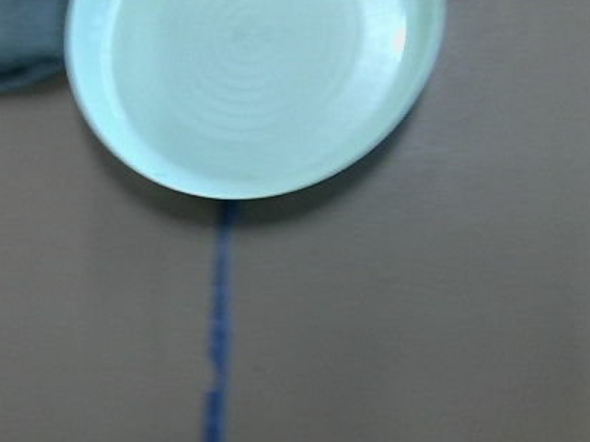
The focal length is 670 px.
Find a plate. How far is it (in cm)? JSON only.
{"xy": [231, 84], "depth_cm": 34.7}
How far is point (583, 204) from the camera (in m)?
0.32
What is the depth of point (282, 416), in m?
0.33
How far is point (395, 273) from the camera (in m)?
0.33
